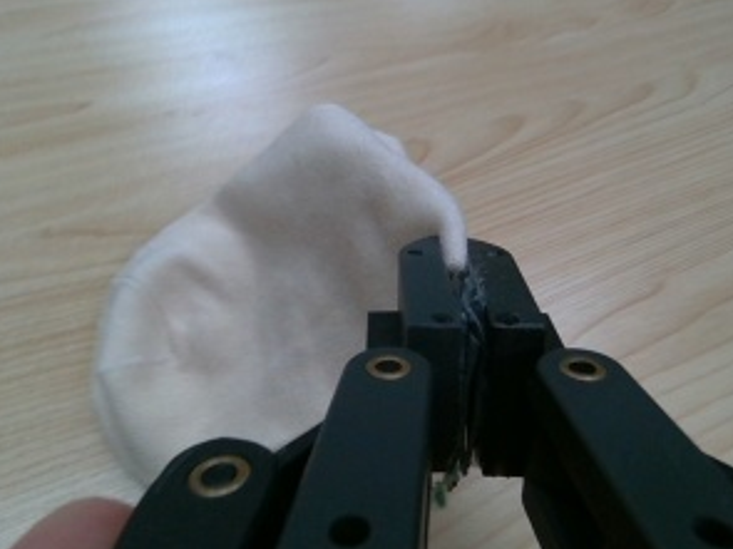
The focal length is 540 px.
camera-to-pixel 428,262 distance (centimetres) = 10.4
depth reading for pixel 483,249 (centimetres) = 11.7
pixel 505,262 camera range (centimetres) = 10.6
